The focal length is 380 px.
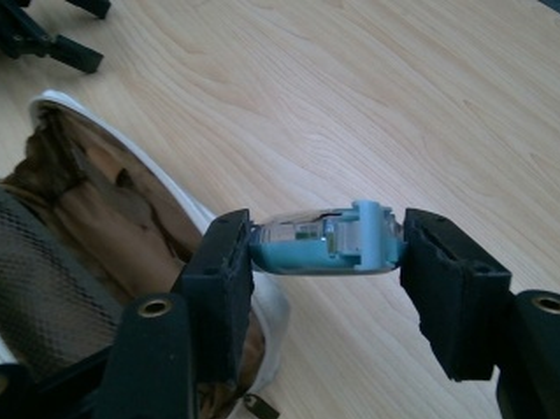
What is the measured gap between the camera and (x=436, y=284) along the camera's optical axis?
0.261 ft

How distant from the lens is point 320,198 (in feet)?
0.993

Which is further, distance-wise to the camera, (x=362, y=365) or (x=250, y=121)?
(x=250, y=121)

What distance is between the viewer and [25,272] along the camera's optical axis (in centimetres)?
21.3

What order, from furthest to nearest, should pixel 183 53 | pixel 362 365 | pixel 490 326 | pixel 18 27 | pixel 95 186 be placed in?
1. pixel 183 53
2. pixel 18 27
3. pixel 95 186
4. pixel 362 365
5. pixel 490 326

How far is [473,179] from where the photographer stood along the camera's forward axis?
0.308m

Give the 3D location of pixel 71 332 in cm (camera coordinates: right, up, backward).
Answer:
(-10.8, -6.4, -20.1)

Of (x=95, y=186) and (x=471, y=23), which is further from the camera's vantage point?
(x=471, y=23)

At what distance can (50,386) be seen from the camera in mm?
62

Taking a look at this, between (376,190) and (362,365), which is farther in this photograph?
(376,190)

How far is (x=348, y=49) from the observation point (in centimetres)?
38.3

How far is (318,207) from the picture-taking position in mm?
299

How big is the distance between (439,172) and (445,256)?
0.258 meters

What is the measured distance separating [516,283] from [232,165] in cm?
23.4

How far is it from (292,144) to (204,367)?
26.9 centimetres

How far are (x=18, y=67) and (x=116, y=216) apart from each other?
0.715 feet

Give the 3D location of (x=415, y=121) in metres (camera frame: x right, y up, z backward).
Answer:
(0.122, 0.079, -0.338)

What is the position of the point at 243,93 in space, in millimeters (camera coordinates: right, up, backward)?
(-34, 108, -358)

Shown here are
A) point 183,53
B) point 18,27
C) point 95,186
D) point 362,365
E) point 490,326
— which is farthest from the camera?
point 183,53

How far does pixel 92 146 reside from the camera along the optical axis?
0.713 ft

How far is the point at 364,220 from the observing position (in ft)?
0.268

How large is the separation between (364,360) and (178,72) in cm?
30.5

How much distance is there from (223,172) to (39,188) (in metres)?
0.133
